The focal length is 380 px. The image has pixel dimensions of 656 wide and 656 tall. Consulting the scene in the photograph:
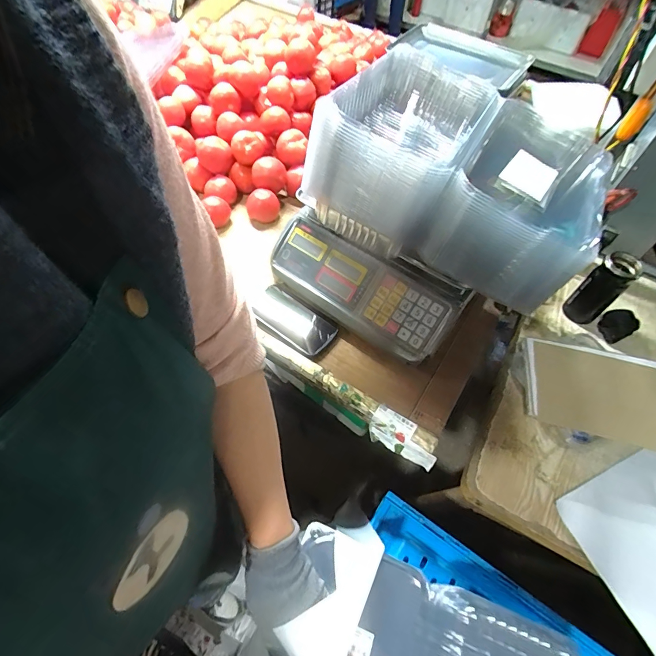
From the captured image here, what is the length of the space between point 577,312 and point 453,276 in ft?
1.291

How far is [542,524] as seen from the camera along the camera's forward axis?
1.787 ft

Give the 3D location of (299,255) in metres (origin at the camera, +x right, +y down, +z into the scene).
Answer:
(-0.050, -0.129, 0.665)

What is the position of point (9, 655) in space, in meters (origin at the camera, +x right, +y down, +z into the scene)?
(-0.143, 0.147, 0.169)

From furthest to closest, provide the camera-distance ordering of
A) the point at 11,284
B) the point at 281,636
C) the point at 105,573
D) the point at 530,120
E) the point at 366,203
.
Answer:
the point at 530,120
the point at 366,203
the point at 281,636
the point at 105,573
the point at 11,284

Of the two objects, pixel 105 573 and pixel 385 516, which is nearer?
pixel 105 573

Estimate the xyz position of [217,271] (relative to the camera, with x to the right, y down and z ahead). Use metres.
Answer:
(-0.082, -0.042, 0.278)

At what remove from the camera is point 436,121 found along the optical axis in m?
0.604

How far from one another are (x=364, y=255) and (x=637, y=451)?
0.534 m

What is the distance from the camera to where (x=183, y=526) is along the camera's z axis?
0.897 feet

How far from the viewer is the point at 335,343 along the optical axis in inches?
25.12

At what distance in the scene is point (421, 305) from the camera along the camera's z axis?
0.584m

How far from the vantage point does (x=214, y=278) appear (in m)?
0.279

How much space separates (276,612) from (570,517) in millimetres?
433

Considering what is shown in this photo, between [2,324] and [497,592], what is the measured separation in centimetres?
68.0

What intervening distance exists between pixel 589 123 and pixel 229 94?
3.218ft

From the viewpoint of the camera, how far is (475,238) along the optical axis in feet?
1.517

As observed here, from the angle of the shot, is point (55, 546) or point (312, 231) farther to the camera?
point (312, 231)

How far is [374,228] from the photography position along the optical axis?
524mm

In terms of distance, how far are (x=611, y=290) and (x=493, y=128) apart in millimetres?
364

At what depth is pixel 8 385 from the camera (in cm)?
15.0

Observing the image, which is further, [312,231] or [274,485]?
[312,231]

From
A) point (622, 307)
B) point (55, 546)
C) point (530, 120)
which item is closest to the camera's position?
point (55, 546)
